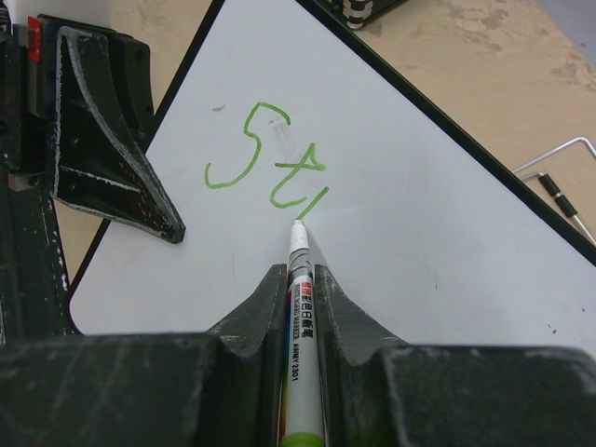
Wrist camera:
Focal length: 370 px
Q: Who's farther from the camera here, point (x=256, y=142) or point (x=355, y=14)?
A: It would be point (x=355, y=14).
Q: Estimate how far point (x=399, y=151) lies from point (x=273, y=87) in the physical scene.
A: About 6.8 cm apart.
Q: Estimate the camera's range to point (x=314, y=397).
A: It's about 8.9 cm away.
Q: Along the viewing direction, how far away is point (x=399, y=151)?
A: Depth: 16.2 cm.
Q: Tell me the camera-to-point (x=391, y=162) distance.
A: Around 16.5 cm.
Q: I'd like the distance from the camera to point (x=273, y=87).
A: Roughly 17.6 cm from the viewpoint.
